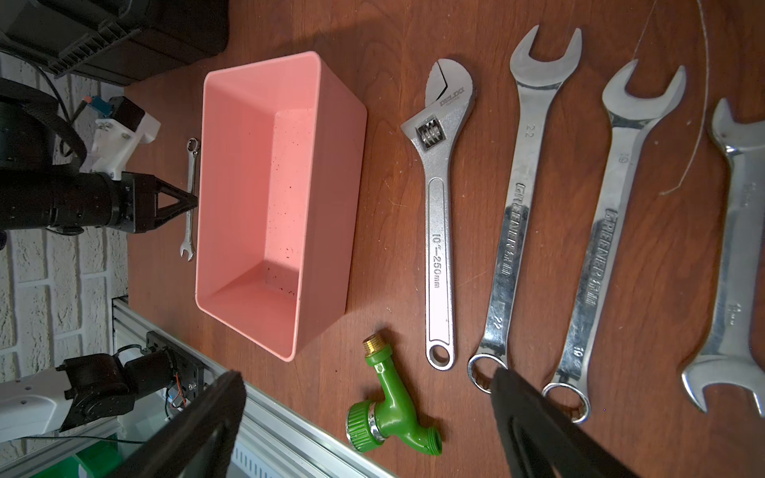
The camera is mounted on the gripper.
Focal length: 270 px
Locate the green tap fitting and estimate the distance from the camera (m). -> 388,409, 0.246 metres
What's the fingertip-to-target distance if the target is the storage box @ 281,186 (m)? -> Estimated at 0.281 metres.
